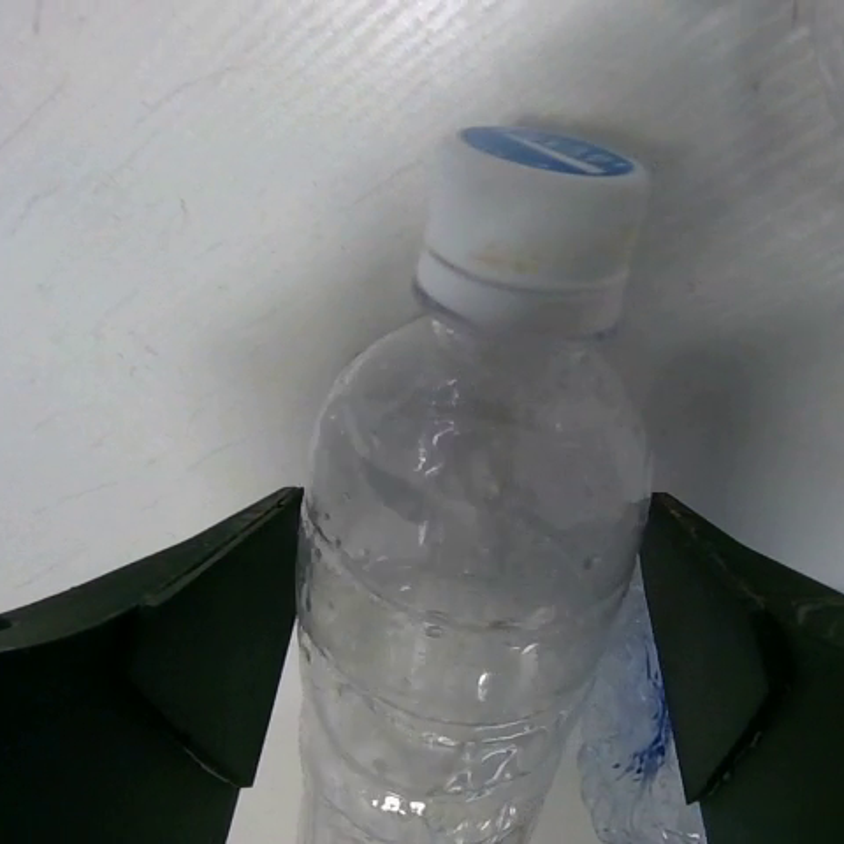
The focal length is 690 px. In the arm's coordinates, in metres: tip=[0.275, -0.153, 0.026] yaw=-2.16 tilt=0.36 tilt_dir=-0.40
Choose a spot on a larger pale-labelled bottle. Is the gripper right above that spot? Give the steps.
Larger pale-labelled bottle: at (480, 482)
Spot straight below the gripper: (472, 506)
Gap right in the image ≈ 0.004 m
Gap up in the image ≈ 0.014 m
Image right, in the arm's axes = (cos(yaw), sin(yaw)) = (cos(-2.16), sin(-2.16)) = (-0.556, -0.831)
Image up, in the arm's axes = (-sin(yaw), cos(yaw)) = (0.831, -0.556)
Move = gap right × image right + gap up × image up = 0.004 × (-0.556, -0.831) + 0.014 × (0.831, -0.556) = (0.009, -0.011) m
New position = tip + move = (0.275, -0.153) + (0.009, -0.011) = (0.284, -0.164) m
Distance to move = √(0.009² + (-0.011)²) = 0.014 m
Lined up (within 0.02 m)? 0.014 < 0.02, so yes
